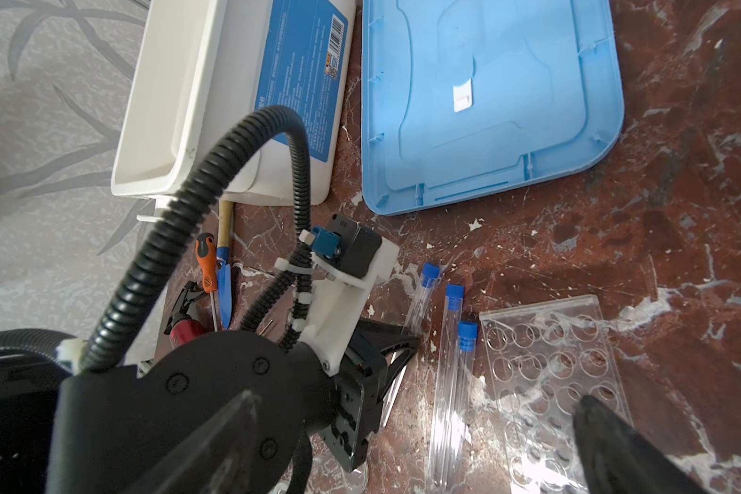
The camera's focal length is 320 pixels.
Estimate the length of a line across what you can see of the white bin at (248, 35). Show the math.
True span ≈ 27.1 cm
Edges: (138, 59), (344, 90)
Span in pixels = √((344 − 138)² + (90 − 59)²) = 208 px
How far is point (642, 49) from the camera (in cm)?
22.9
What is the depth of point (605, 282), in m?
0.22
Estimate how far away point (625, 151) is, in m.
0.23
